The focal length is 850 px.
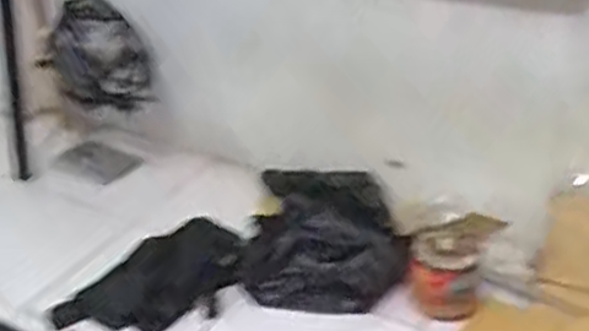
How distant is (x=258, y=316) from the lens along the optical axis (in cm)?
183.1

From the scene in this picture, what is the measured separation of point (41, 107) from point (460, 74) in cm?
109.8

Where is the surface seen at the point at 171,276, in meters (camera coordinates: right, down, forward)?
(-0.271, 0.245, 1.858)

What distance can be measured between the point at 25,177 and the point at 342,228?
90.1cm

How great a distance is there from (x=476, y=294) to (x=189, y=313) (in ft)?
1.987

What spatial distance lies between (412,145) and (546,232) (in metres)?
0.377

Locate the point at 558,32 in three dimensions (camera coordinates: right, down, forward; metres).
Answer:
(0.564, -0.284, 1.866)

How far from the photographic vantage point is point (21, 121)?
225.0 cm

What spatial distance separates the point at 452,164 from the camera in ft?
6.952

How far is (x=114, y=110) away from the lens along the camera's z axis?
7.756 ft

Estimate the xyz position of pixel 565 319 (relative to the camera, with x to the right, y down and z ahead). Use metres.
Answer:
(0.544, 0.311, 1.749)

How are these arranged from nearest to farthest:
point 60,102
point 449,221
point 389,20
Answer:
1. point 449,221
2. point 389,20
3. point 60,102

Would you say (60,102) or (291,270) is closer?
(291,270)

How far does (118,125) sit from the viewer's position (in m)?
2.408

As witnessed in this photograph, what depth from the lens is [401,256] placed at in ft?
6.132

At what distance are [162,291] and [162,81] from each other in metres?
0.748

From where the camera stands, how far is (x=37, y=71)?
2119 millimetres

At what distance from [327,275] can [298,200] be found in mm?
216

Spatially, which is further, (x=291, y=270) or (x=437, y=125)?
(x=437, y=125)

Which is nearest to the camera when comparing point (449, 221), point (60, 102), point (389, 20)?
point (449, 221)

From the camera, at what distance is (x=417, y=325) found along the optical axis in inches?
70.66

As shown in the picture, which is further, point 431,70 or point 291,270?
point 431,70

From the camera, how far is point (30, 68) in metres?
2.115
